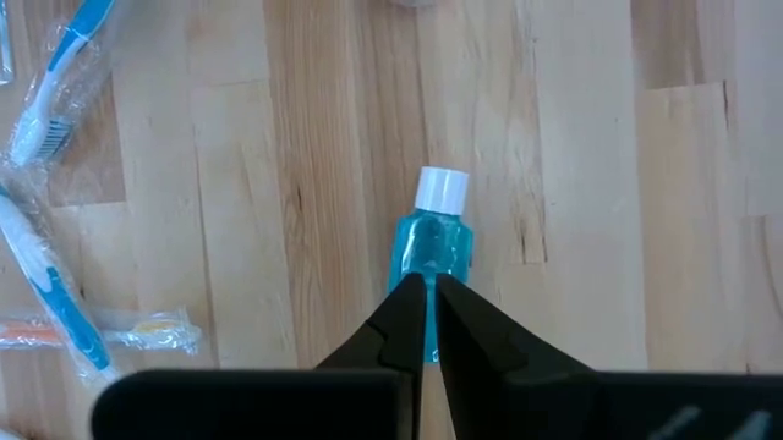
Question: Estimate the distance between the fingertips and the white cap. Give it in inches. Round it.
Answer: 3 inches

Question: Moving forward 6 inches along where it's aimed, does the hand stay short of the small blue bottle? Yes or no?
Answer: No

